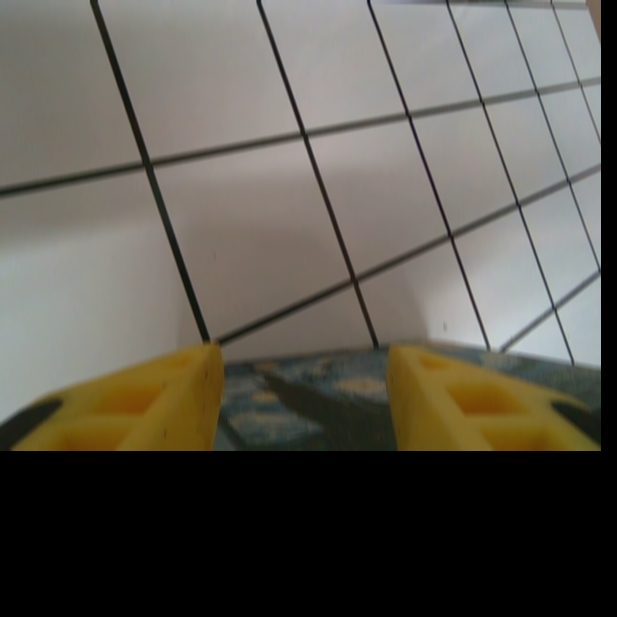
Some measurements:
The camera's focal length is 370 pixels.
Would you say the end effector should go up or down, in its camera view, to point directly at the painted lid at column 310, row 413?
down
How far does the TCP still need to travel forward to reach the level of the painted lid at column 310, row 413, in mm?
32 millimetres
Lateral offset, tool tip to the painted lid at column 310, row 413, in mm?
3 millimetres right
